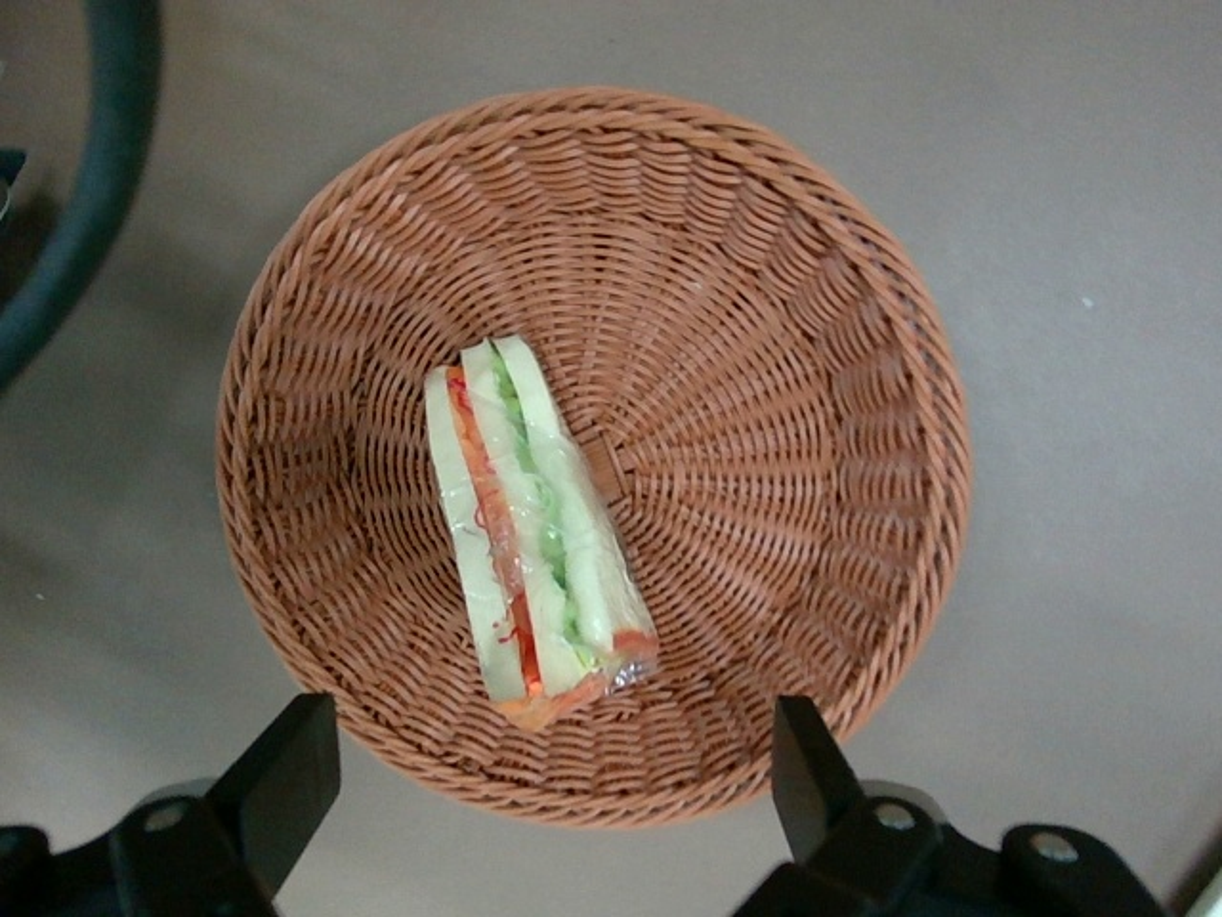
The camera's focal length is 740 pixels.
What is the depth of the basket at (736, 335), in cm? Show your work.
Real size ~ 28.8 cm
Opposite edges: (218, 456), (969, 456)
Size in pixels = 969 - 218 = 751 px
Distance from the camera = focal length * real size / size in pixels = 740 * 28.8 / 751 = 28.4 cm
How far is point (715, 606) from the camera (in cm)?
32.8
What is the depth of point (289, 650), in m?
0.31
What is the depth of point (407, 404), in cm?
32.8
